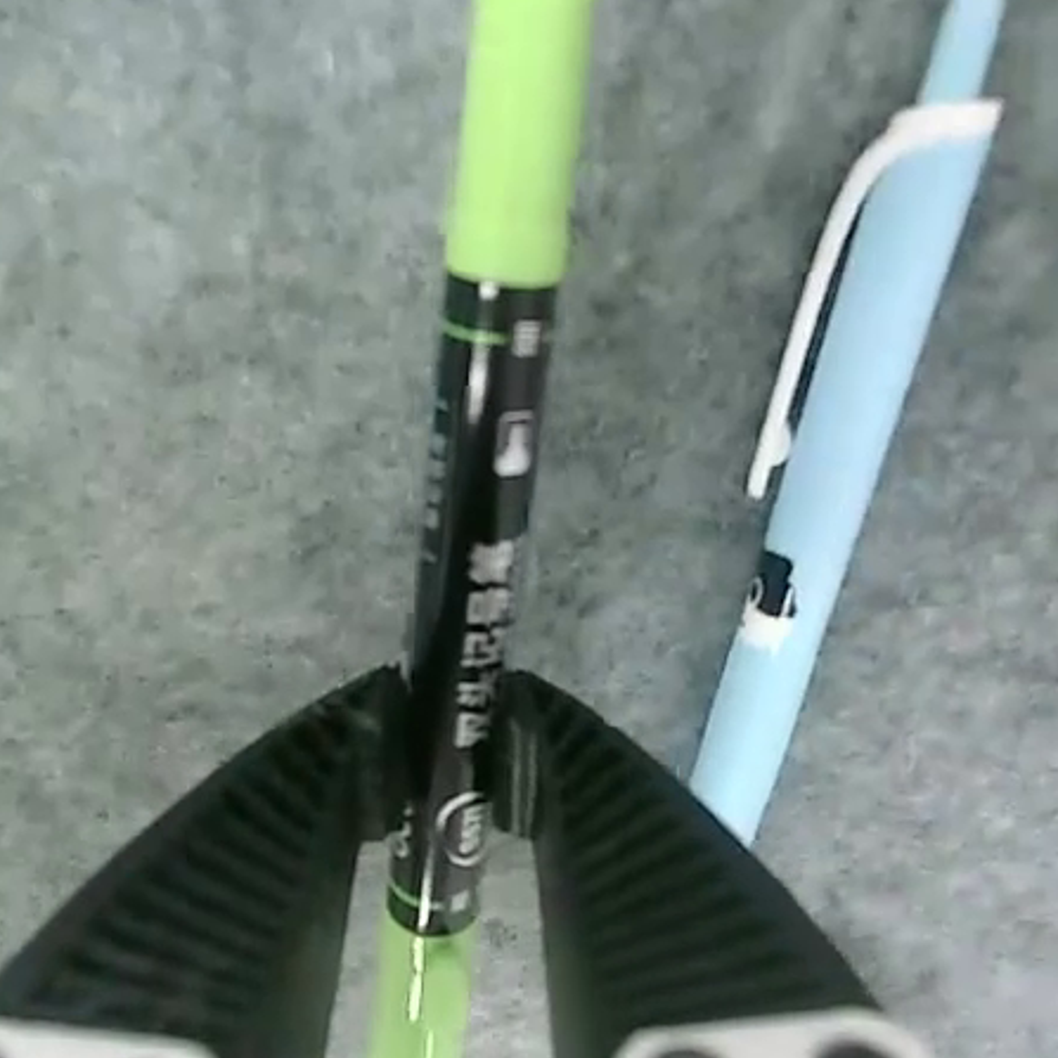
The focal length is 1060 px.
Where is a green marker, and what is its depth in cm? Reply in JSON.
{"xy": [529, 50], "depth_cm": 9.7}
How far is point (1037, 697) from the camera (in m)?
0.15
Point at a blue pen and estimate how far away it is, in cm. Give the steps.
Location: (907, 192)
Endpoints: (778, 377), (897, 417)
Size in pixels = √((897 - 778)² + (417 - 377)²) = 126 px
Physical size ≈ 1.5 cm
Depth = focal length · physical size / size in pixels = 1060 · 1.5 / 126 = 12.6 cm
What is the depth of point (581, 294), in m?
0.13
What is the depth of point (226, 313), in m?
0.13
